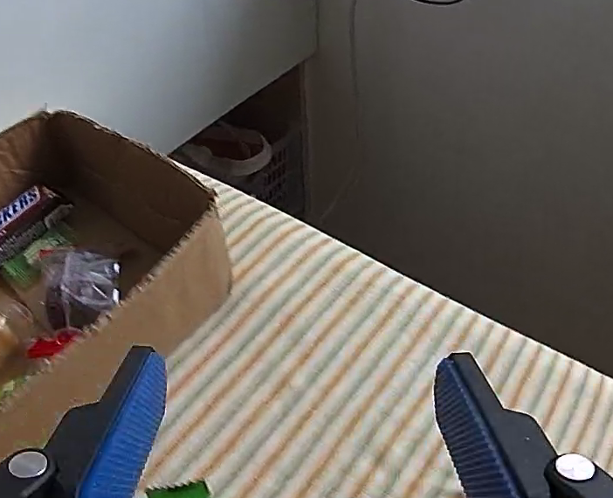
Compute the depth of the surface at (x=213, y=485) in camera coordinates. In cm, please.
Approximately 21.1 centimeters
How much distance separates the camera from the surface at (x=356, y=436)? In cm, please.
Approximately 22.5 centimeters
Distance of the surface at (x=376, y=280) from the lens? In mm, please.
Approximately 285 millimeters
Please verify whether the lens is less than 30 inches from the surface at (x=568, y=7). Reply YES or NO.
YES
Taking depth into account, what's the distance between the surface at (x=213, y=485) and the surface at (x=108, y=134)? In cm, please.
Approximately 19.1 centimeters
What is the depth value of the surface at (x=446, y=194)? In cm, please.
Approximately 72.5 centimeters
